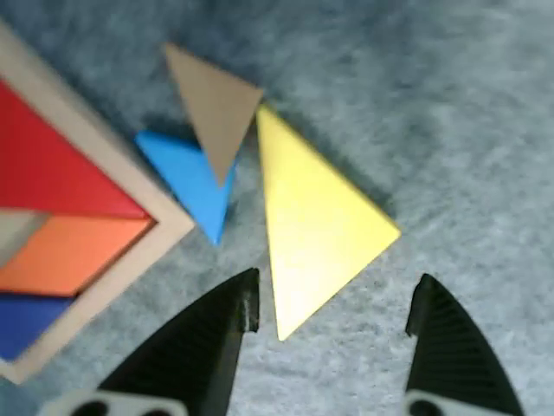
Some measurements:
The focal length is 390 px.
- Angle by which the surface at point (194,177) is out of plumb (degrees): 89
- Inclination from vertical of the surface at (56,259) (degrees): 89
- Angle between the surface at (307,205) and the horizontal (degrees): 1
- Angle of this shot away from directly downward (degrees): 24
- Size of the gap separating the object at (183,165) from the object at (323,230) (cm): 1.0
